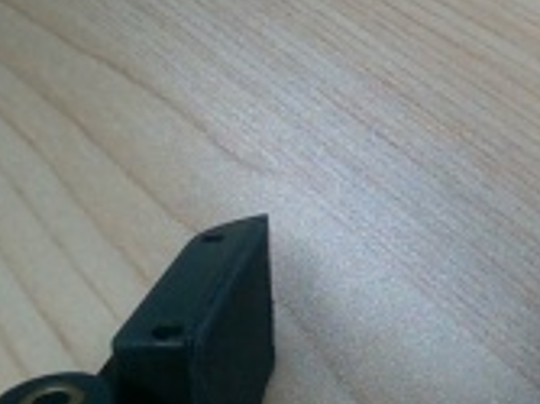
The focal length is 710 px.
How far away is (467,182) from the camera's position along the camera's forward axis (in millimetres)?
120

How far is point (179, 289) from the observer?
7.7cm

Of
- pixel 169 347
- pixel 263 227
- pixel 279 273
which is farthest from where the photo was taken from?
pixel 279 273

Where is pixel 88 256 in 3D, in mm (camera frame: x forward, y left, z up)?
(122, 29, -9)

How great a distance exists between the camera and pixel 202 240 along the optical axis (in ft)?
0.294

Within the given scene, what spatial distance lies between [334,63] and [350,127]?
17 mm

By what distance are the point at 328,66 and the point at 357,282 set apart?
4.8 centimetres

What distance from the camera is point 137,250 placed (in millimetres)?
122

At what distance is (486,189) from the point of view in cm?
11.8

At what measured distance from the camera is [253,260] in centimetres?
8.6

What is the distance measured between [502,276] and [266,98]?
0.056 metres

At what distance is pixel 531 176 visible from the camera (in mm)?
118

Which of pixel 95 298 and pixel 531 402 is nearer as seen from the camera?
pixel 531 402

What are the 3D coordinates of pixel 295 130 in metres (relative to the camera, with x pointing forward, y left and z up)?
(0.131, -0.005, 0.013)

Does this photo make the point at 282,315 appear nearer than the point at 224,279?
No

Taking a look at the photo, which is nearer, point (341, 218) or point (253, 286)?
point (253, 286)

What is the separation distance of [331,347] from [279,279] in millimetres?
15

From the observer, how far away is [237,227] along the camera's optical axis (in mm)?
92

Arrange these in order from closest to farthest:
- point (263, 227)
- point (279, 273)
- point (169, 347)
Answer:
1. point (169, 347)
2. point (263, 227)
3. point (279, 273)

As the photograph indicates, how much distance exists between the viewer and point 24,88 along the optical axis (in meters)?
0.146

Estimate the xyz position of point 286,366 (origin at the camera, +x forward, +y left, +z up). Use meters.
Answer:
(0.106, -0.003, -0.025)

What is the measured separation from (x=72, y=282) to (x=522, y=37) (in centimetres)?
9.6

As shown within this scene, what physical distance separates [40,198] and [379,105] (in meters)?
0.063
